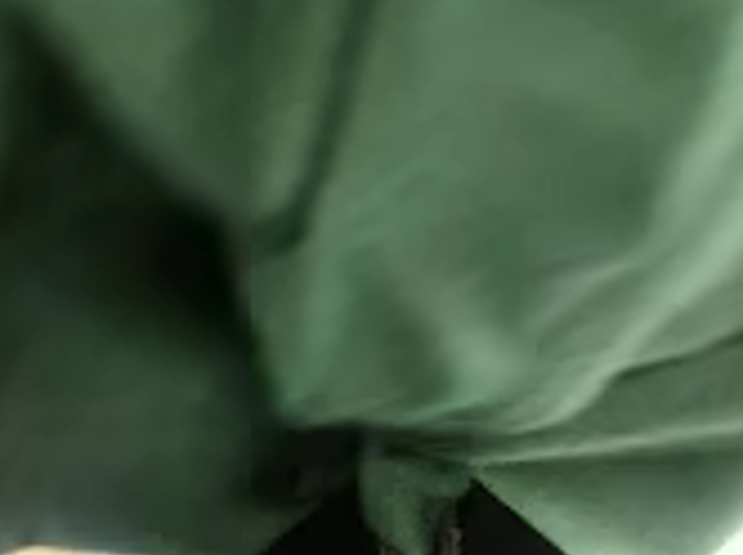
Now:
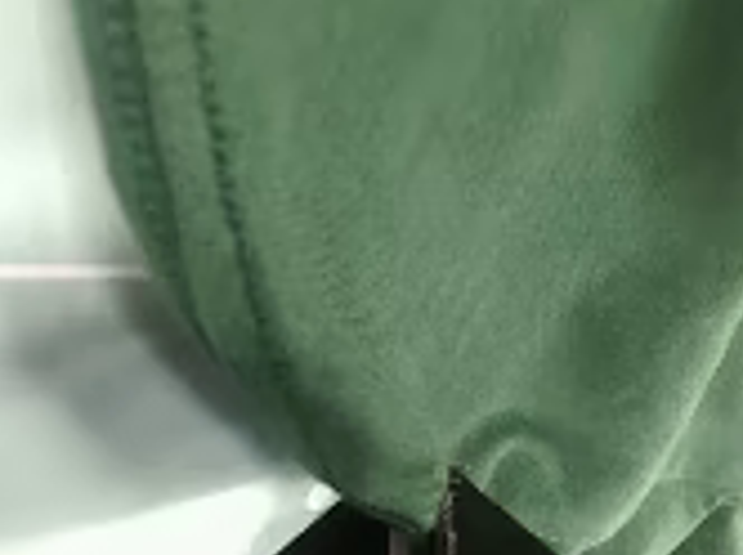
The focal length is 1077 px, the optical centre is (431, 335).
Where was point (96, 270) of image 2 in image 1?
out of view
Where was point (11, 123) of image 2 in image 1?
out of view
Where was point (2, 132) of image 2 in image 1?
out of view
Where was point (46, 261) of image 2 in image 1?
out of view
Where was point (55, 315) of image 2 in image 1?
out of view
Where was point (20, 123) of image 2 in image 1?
out of view
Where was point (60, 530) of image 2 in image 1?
out of view
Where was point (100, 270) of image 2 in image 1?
out of view
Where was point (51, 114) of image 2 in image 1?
out of view
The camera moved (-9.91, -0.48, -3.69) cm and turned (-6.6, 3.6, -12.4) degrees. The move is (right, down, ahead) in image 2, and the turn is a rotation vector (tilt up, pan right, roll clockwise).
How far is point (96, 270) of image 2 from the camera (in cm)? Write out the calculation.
In image 1: out of view, so can't triangulate
Depth by eye ≈ 10.8 cm
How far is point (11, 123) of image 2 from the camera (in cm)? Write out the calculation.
In image 1: out of view, so can't triangulate
Depth by eye ≈ 9.3 cm
